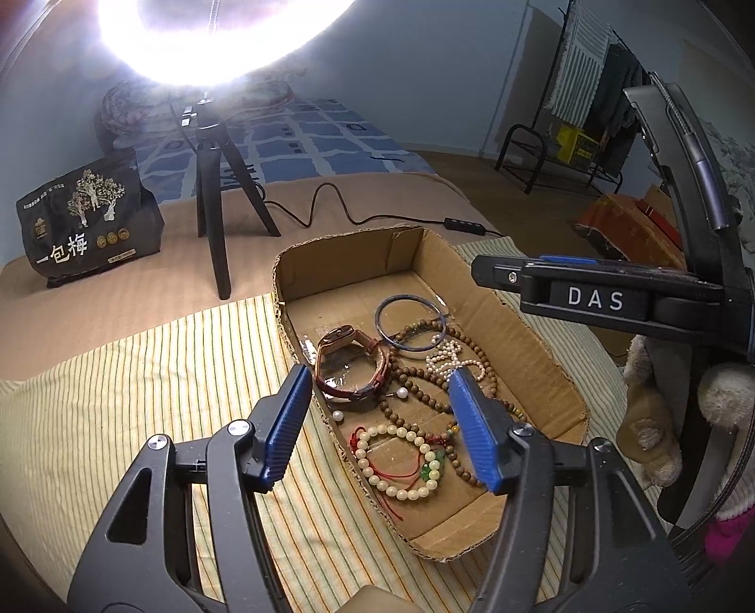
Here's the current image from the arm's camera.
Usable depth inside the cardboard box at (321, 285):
0.058 m
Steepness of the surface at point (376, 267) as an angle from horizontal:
81 deg
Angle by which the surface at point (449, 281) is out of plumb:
7 deg
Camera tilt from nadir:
43 deg
